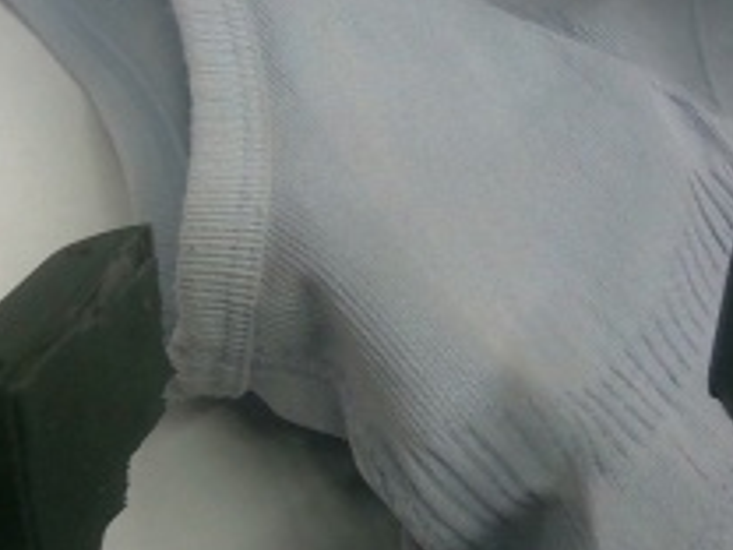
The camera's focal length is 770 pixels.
- range offset the point at (414, 202) behind the point at (569, 527): 0.031 metres
- range offset the point at (237, 512) behind the point at (29, 357): 0.075 metres
- range offset the point at (311, 386) behind the point at (132, 259): 0.038 metres
- viewer distance to the point at (12, 163): 0.173 metres
- straight-line distance the point at (29, 357) to the point at (414, 202): 0.092 metres
- 3D distance between the point at (237, 512) and the point at (12, 163): 0.094 metres
